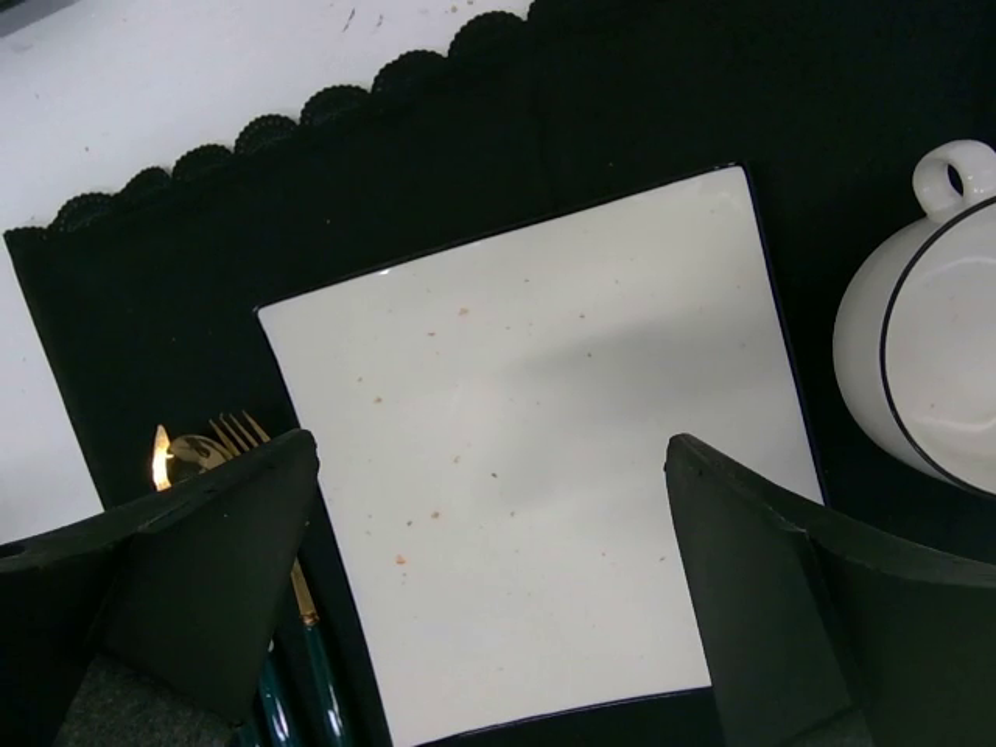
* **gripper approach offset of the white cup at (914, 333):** 8.4cm.
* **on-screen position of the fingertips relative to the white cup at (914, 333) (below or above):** Below.
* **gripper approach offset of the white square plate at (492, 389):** 8.5cm.
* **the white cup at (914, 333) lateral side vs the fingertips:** Right.
